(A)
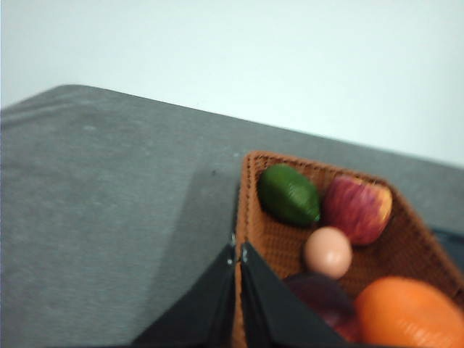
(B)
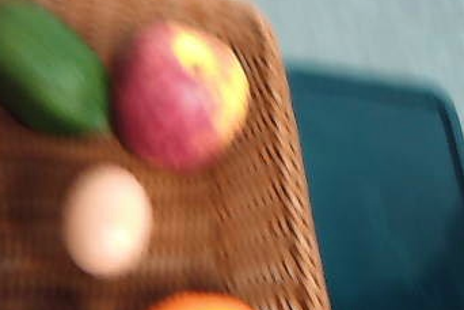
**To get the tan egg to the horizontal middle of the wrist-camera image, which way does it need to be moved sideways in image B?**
right

